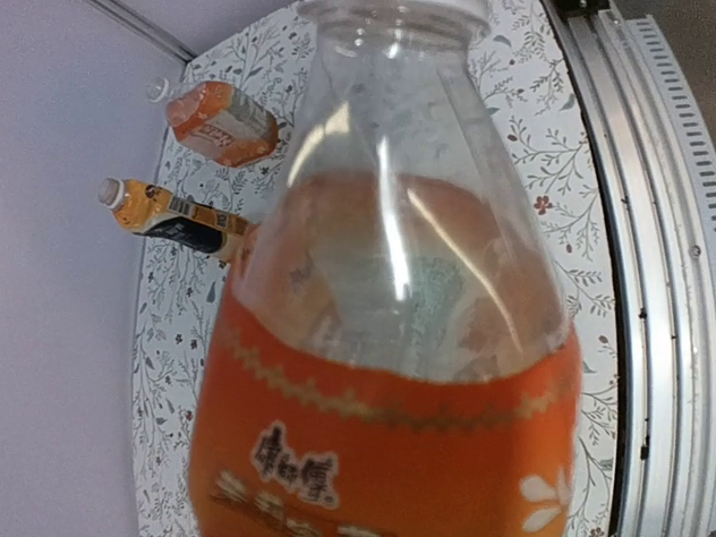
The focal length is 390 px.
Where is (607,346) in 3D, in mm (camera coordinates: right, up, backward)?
(216, -67, -282)

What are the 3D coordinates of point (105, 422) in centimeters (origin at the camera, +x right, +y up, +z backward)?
(-44.1, -27.0, -54.2)

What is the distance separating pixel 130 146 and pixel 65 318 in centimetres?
35.6

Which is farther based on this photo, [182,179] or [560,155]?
[182,179]

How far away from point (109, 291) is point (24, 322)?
174mm

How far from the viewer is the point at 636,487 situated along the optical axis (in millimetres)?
238

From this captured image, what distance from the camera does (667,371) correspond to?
0.819 feet

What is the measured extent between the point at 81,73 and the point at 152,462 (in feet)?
2.36

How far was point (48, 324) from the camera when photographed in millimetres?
478

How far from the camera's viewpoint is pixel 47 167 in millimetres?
490

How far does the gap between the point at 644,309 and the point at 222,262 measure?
509mm

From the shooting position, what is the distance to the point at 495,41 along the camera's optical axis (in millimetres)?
389

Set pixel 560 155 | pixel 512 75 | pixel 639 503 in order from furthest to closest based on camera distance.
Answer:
pixel 512 75
pixel 560 155
pixel 639 503

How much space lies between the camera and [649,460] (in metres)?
0.24

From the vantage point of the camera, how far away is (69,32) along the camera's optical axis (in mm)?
503

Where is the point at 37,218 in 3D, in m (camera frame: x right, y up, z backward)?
(-0.521, 0.081, -0.477)

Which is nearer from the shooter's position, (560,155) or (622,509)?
(622,509)

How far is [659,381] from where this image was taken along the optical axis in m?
0.25

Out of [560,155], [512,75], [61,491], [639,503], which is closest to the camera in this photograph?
[639,503]

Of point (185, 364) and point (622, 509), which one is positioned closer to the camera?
point (622, 509)

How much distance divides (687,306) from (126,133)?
0.90 metres

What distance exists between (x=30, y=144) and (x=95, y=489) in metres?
0.60

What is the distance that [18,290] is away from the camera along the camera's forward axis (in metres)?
0.44
